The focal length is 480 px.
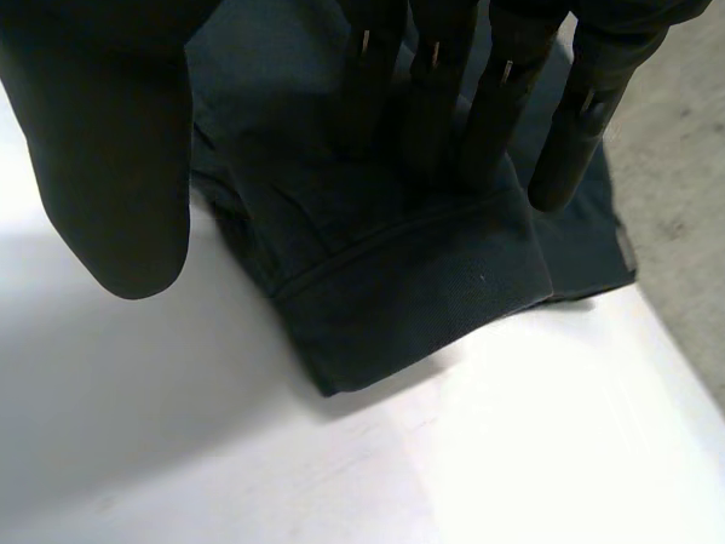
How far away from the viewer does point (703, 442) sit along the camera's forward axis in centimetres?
45.4

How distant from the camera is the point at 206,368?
0.17 m

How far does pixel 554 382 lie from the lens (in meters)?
0.30

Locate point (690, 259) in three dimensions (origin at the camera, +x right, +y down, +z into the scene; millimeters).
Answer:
(397, -15, 569)

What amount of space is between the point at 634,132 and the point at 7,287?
66.3 cm

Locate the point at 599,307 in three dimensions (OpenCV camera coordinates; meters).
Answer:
(0.242, 0.036, 0.483)

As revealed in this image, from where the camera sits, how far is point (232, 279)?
0.20 m

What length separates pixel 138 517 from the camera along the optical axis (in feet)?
0.45

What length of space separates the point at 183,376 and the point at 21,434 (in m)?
0.05

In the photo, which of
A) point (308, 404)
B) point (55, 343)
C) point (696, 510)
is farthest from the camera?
point (696, 510)

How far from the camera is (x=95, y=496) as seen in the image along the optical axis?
13.3 centimetres

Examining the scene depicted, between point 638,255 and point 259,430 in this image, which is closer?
point 259,430

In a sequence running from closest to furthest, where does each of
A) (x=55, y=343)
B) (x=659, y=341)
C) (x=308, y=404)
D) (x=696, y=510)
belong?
1. (x=55, y=343)
2. (x=308, y=404)
3. (x=696, y=510)
4. (x=659, y=341)

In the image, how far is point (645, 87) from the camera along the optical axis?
0.58 metres

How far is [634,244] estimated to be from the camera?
0.61 meters

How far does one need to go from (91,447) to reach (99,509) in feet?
0.06

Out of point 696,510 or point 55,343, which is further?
point 696,510

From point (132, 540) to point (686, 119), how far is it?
674mm

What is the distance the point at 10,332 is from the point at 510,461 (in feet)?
0.70

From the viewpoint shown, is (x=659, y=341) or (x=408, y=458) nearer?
(x=408, y=458)

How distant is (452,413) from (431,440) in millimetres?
22

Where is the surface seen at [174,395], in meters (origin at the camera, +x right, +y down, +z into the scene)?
(-0.064, 0.042, 0.162)

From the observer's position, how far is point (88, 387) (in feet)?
0.49
